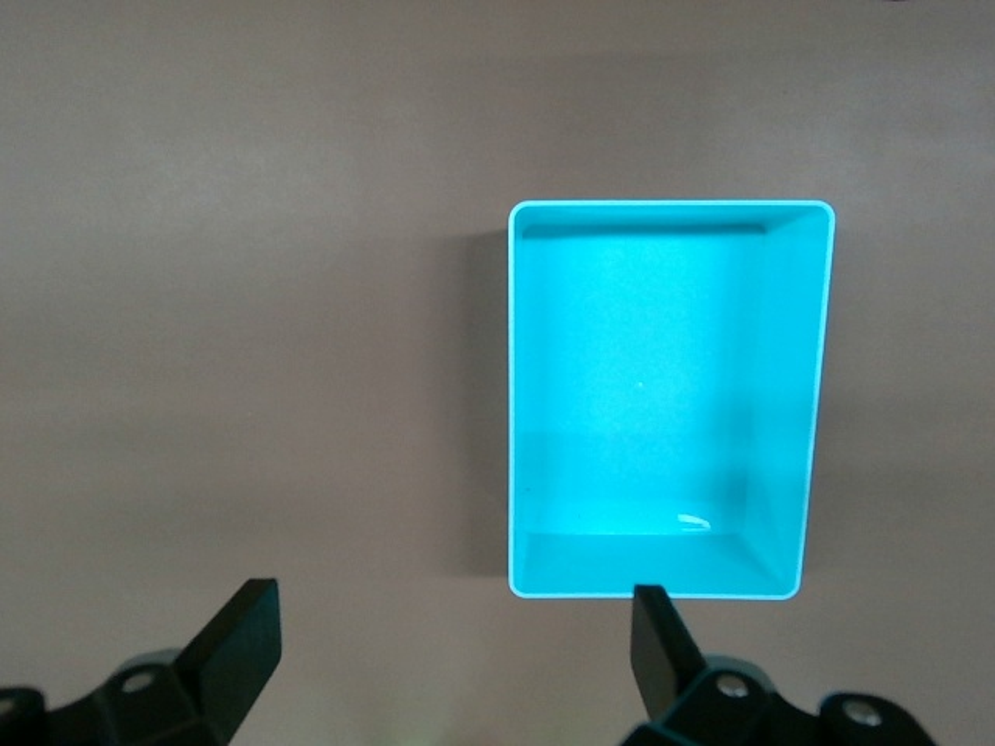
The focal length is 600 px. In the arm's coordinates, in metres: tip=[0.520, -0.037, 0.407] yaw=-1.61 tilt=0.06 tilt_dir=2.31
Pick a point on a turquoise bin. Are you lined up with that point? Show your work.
Turquoise bin: pixel (669, 319)
Where the gripper would land: (503, 371)
Error right in the picture: about 0.151 m
Error up in the picture: about 0.047 m
Picture right, in the arm's axes = (cos(yaw), sin(yaw)) = (cos(-1.61), sin(-1.61)) = (-0.039, -0.999)
Picture up, in the arm's axes = (-sin(yaw), cos(yaw)) = (0.999, -0.039)
Move = error right * picture right + error up * picture up = 0.151 * (-0.039, -0.999) + 0.047 * (0.999, -0.039) = (0.041, -0.153) m
Goal = tip + move = (0.520, -0.037) + (0.041, -0.153) = (0.561, -0.190) m
Distance to move = sqrt(0.041^2 + (-0.153)^2) = 0.158 m
Lined up (within 0.02 m)? 0.158 >= 0.02, so no
